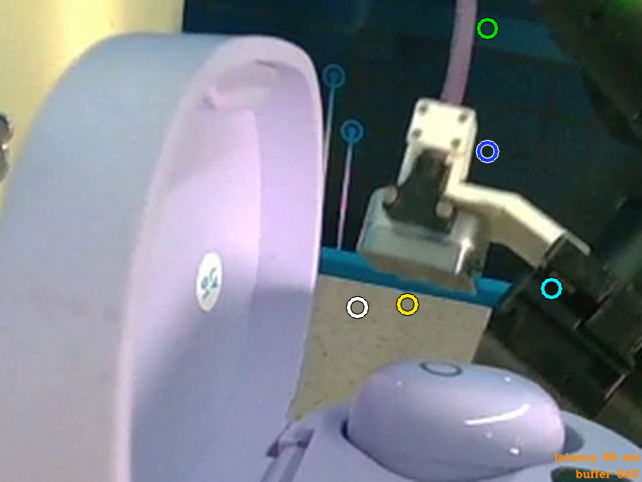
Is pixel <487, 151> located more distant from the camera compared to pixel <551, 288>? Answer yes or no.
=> yes
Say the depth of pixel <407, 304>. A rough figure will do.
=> ~62cm
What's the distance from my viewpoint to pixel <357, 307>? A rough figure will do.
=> ~60cm
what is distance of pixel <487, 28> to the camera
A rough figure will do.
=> ~65cm
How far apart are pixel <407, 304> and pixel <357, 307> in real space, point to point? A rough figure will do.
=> ~4cm
